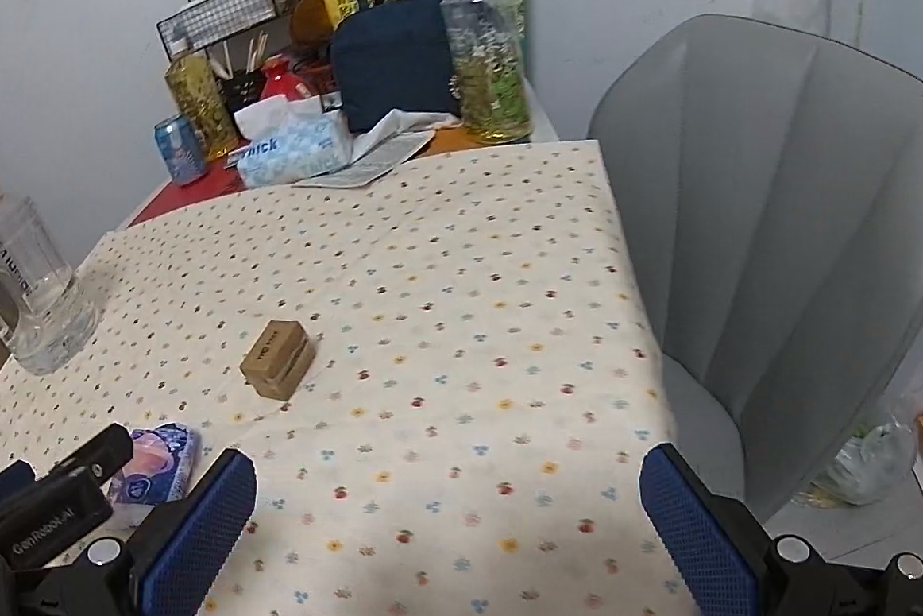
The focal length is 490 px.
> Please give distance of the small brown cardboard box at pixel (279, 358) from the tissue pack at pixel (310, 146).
approx 34.8 cm
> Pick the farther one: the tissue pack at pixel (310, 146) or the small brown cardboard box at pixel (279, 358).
The tissue pack.
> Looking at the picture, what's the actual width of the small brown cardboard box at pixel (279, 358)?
Close to 3.9 cm.
